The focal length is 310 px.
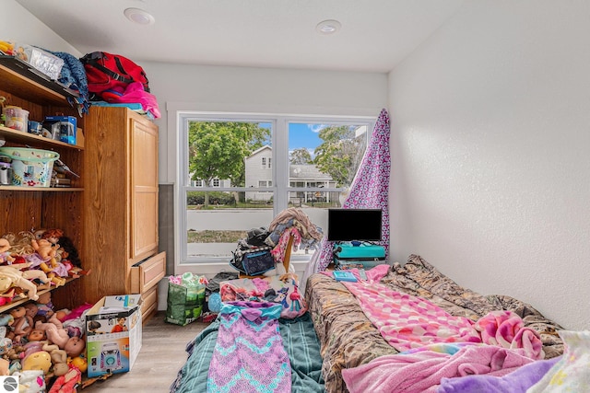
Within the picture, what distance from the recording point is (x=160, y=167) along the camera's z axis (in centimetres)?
312

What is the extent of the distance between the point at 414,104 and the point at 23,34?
10.0 feet

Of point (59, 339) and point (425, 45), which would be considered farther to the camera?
point (425, 45)

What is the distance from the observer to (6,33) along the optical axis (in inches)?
79.5

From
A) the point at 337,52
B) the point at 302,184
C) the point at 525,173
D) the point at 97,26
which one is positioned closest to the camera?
the point at 525,173

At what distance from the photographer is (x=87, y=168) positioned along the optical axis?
8.09 ft

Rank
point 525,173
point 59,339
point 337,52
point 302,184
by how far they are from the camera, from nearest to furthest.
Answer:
point 525,173 → point 59,339 → point 337,52 → point 302,184

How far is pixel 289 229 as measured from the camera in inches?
106

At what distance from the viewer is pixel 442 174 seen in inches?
95.0

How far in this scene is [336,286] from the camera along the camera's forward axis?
90.5 inches

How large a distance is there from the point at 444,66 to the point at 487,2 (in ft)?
1.61

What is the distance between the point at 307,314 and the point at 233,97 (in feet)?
7.24

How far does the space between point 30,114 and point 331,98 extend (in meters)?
2.58

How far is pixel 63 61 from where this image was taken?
2145mm

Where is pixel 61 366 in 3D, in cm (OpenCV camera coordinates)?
(-145, 106, 193)

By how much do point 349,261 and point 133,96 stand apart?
2.40 metres

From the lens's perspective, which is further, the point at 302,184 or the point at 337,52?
the point at 302,184

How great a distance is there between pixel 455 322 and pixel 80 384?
227 centimetres

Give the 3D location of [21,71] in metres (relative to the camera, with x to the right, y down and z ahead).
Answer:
(-1.61, -0.74, 1.83)

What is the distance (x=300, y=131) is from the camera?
343 cm

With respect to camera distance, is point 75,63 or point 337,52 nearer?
point 75,63

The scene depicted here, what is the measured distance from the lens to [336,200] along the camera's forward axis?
3508 millimetres

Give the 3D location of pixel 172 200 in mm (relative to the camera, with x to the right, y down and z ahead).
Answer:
(-1245, 38, 3168)
